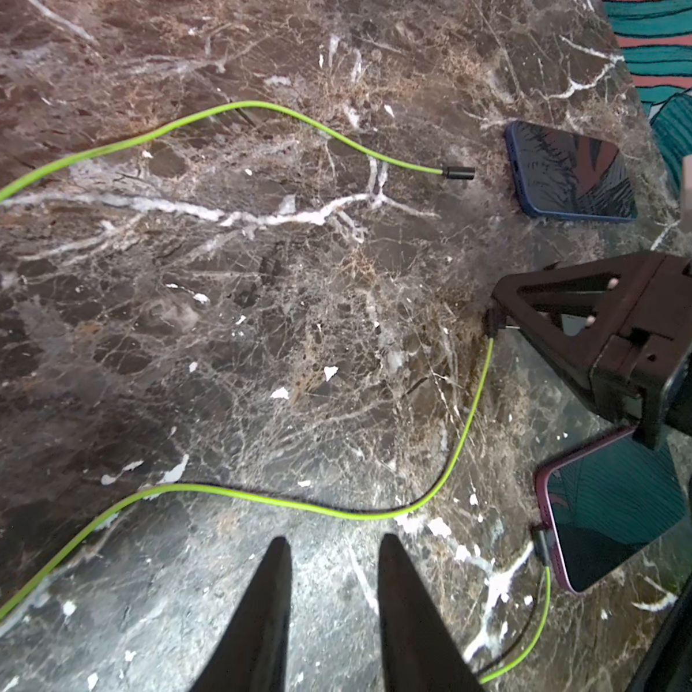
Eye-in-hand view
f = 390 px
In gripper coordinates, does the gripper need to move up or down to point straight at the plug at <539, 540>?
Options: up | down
down
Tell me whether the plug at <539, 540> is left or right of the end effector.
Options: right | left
right
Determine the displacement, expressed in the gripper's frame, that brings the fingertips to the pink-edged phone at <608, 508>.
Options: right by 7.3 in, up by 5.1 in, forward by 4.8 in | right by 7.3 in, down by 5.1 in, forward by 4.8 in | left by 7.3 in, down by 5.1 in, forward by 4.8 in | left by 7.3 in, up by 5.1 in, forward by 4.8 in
right by 7.3 in, down by 5.1 in, forward by 4.8 in
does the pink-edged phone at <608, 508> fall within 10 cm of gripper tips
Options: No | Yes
No
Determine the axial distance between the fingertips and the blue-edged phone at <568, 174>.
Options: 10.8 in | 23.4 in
10.8 in
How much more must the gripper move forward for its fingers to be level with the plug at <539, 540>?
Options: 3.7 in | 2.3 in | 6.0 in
3.7 in
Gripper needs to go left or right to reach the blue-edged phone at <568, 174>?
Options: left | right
right
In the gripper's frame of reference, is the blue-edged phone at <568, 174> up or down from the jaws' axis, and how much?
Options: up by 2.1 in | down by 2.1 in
up by 2.1 in
